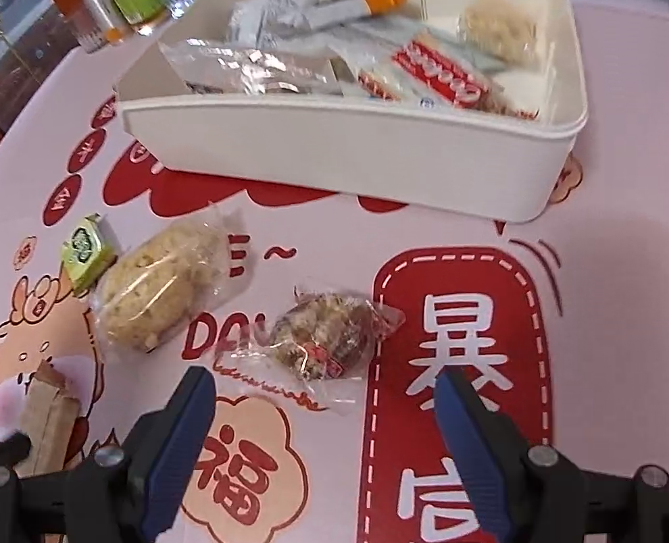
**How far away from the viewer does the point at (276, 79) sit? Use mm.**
196 millimeters

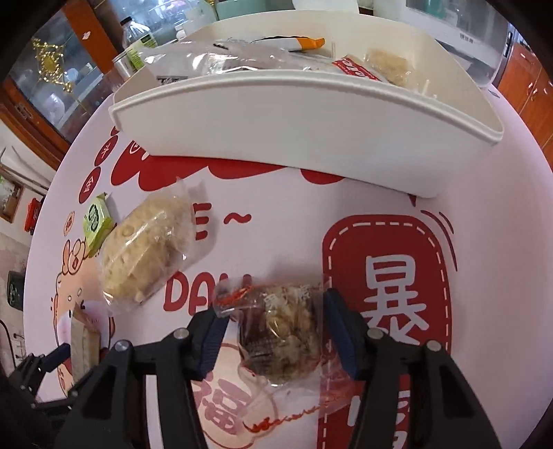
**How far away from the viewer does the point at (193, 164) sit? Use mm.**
179 millimeters

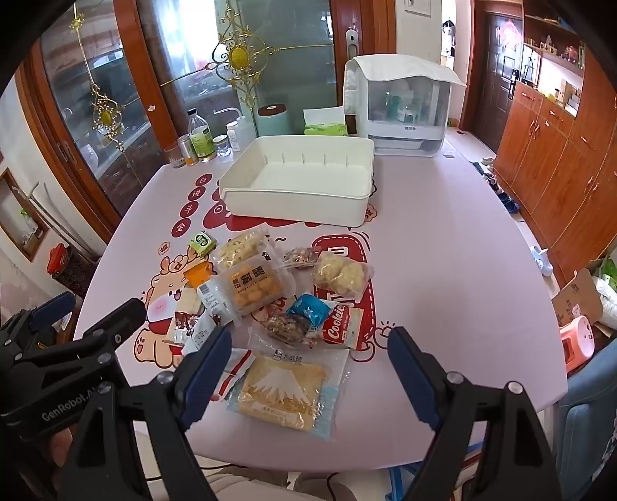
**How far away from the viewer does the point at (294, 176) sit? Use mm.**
574 millimeters

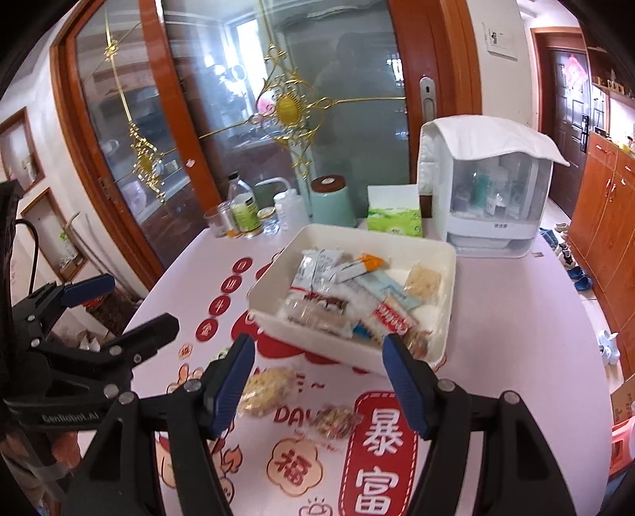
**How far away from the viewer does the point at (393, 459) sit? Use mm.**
239 millimeters

